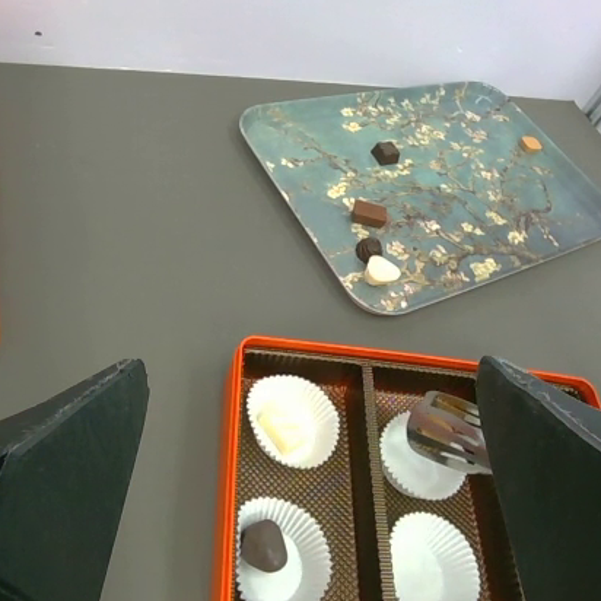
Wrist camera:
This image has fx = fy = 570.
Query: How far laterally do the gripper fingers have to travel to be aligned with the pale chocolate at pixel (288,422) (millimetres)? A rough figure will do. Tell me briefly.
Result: Should be 16 millimetres left.
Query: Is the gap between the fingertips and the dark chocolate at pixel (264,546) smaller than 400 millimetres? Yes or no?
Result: Yes
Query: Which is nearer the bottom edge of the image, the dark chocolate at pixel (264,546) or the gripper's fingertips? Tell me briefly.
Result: The dark chocolate at pixel (264,546) is nearer the bottom of the image than the gripper's fingertips.
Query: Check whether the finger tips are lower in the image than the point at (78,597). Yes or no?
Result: No.
